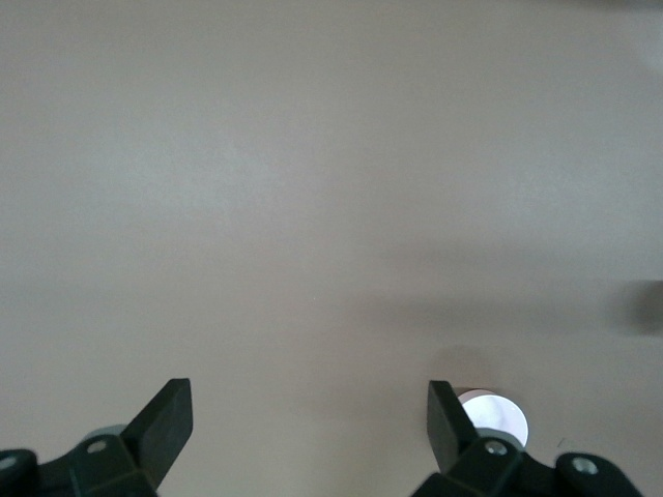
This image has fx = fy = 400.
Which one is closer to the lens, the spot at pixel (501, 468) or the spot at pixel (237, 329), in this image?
spot at pixel (501, 468)
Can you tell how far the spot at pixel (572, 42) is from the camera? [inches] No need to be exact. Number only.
23
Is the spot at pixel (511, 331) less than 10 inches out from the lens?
no
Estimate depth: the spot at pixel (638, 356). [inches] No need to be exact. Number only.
24
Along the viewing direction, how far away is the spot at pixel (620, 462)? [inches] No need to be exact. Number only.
25
